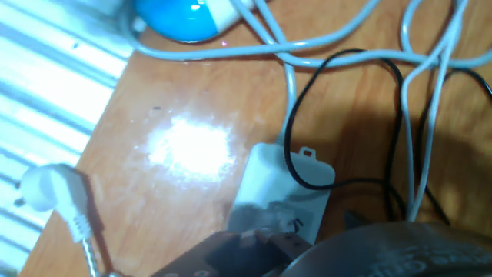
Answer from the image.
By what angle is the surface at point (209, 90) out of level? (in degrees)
0

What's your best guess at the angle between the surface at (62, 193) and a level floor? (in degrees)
3

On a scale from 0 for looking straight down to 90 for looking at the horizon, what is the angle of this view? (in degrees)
3

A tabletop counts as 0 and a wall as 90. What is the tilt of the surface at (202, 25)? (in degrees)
38

